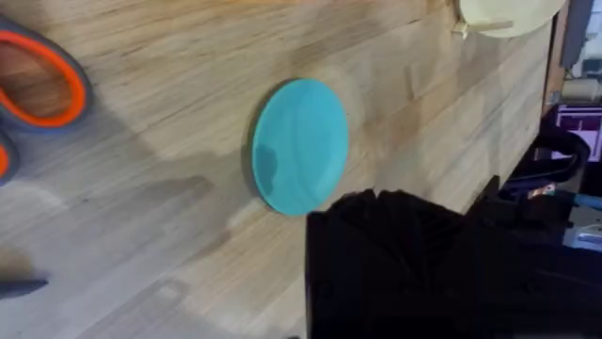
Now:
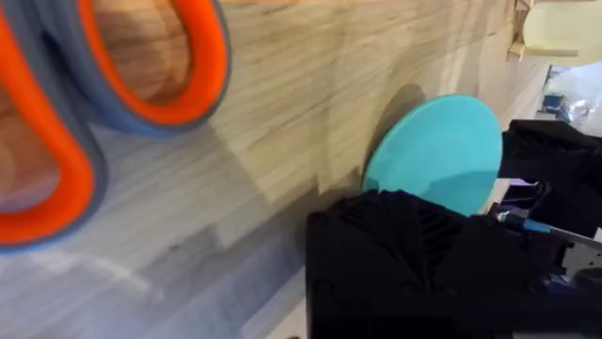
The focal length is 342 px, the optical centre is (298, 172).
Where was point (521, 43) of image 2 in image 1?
[463, 22]
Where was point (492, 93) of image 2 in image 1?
[439, 72]
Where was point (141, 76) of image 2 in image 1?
[39, 103]
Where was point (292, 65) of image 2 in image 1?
[157, 82]
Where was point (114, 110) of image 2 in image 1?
[15, 122]
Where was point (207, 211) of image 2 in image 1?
[106, 178]
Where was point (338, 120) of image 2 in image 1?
[216, 113]
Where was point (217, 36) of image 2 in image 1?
[74, 76]
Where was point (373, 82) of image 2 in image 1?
[250, 83]
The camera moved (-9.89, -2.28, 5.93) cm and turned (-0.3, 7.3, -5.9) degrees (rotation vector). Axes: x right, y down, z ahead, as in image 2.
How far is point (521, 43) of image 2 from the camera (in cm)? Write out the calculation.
Same point in image 1: (463, 22)
Lens distortion: small
Corrected for the turn = (463, 22) rotated by (0.3, -7.3, 5.9) degrees = (426, 43)
Disparity in x = 426 - 521 = -95 px
Pixels from centre = 426 - 298 = 128 px
Depth = (focal length × move right - pixels from centre × move ahead) / disparity = (342 × (-9.89) - 128 × 5.93) / (-95) = (-3382.38 - 759.04) / (-95) = -4141.42 / (-95) = 43.6 cm
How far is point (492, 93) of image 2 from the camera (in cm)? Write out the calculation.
Same point in image 1: (439, 72)
Lens distortion: small
Corrected for the turn = (439, 72) rotated by (0.3, -7.3, 5.9) degrees = (400, 87)
Disparity in x = 400 - 492 = -92 px
Pixels from centre = 400 - 298 = 102 px
Depth = (focal length × move right - pixels from centre × move ahead) / disparity = (342 × (-9.89) - 102 × 5.93) / (-92) = (-3382.38 - 604.86) / (-92) = -3987.24 / (-92) = 43.3 cm
